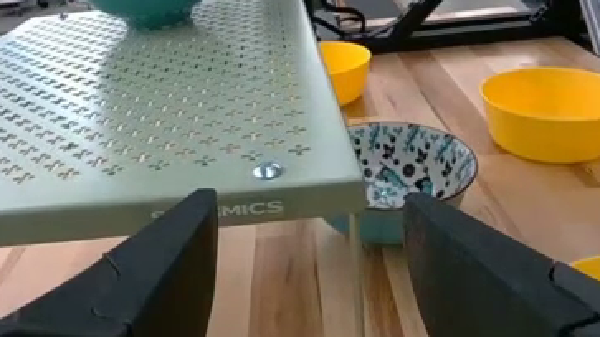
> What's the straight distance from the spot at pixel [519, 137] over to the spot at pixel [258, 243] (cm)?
23.8
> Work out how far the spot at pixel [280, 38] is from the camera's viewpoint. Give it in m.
0.321
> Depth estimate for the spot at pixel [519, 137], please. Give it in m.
0.460
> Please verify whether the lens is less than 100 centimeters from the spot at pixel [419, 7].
yep
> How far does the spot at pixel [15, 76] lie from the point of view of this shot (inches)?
11.5
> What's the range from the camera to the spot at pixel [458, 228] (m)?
0.091
